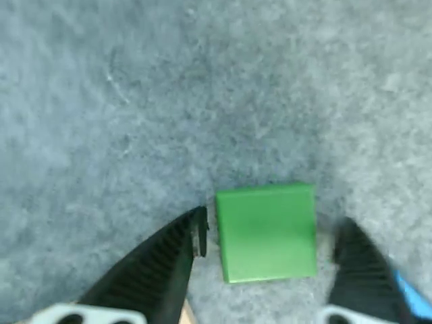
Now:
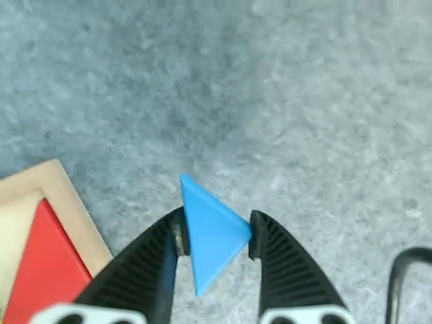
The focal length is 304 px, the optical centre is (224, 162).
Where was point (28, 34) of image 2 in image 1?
[121, 128]
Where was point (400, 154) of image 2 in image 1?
out of view
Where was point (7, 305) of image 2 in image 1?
out of view
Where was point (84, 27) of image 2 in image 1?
[189, 117]
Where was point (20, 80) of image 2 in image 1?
[111, 184]
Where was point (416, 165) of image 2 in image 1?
out of view
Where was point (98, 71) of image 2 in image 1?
[205, 169]
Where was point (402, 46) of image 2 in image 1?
out of view
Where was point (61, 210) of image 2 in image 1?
out of view
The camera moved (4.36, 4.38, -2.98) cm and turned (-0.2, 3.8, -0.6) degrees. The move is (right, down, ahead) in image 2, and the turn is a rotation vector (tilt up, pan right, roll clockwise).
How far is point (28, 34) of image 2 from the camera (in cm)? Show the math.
In image 1: (121, 128)
Lens distortion: small
Corrected for the turn = (121, 128) rotated by (0.2, -3.8, 0.6) degrees = (98, 125)
Disparity in y = 125 - 34 = 91 px
Pixels from centre = 125 - 162 = -37 px
Depth = (focal length * move down - pixels from centre * move ahead) / disparity = (304 * 4.38 - (-37) * (-2.98)) / 91 = (1331.52 - 110.26) / 91 = 1221.26 / 91 = 13.4 cm
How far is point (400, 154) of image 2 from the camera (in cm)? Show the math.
In image 1: out of view, so can't triangulate
Depth by eye: about 16.8 cm
